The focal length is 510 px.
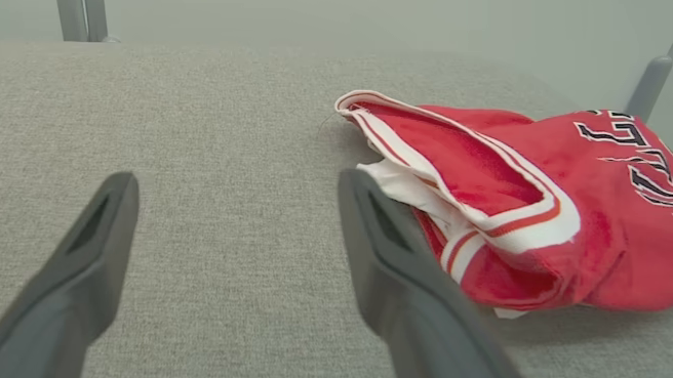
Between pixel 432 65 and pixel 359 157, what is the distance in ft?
0.669

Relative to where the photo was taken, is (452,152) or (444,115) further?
(444,115)

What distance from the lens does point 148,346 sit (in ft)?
0.664

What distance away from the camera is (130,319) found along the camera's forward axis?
0.209m

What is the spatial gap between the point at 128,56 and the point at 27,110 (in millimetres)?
129

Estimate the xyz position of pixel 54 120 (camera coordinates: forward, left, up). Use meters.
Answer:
(0.303, 0.185, 0.044)

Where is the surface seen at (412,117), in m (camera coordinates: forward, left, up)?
(0.327, -0.045, 0.045)

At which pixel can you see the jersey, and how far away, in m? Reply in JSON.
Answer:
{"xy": [589, 218], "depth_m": 0.243}

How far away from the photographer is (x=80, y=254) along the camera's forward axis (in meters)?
0.078

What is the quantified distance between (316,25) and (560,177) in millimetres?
603

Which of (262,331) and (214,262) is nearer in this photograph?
(262,331)

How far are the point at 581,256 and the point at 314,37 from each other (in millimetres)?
673

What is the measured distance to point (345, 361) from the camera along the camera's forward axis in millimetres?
219

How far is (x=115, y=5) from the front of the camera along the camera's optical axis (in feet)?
2.375

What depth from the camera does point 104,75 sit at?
1.210ft

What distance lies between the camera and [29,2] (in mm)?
675

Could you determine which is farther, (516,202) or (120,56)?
(120,56)

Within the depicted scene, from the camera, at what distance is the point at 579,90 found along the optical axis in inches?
39.23
